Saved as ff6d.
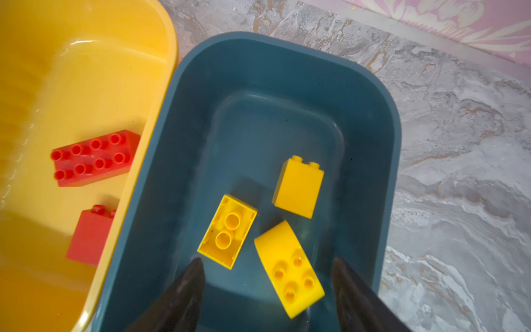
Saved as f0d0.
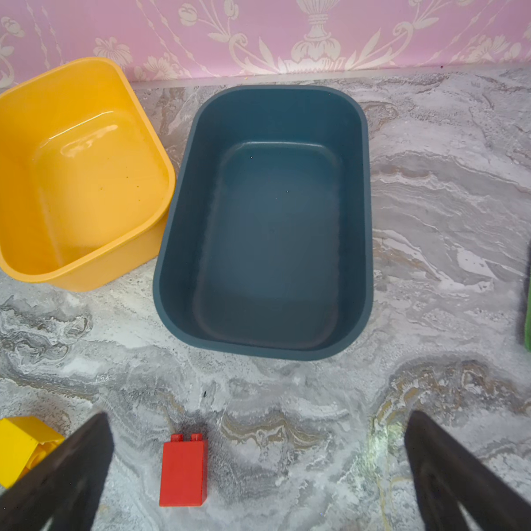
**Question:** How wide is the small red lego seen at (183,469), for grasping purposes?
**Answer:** ~34 millimetres.

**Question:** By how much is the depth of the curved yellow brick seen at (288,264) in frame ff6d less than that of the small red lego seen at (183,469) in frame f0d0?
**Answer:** 82 millimetres.

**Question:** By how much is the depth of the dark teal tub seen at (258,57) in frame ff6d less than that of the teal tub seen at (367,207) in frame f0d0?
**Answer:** 91 millimetres.

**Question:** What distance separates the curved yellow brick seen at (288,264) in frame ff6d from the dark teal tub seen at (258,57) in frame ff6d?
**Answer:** ~150 millimetres.

